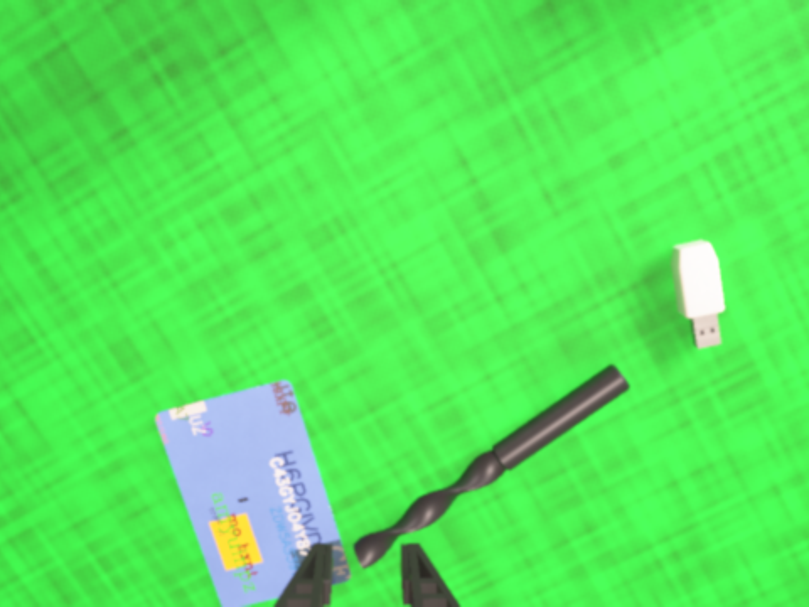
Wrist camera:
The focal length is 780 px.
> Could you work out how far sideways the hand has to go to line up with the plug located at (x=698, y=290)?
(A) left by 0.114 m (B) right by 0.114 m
B
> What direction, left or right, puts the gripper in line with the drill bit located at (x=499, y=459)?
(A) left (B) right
B
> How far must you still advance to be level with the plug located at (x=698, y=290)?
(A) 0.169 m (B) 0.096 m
B
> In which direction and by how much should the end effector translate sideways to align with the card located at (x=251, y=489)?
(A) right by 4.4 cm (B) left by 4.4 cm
B
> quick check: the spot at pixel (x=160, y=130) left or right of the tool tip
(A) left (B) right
A
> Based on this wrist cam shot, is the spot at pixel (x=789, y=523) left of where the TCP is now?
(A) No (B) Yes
A
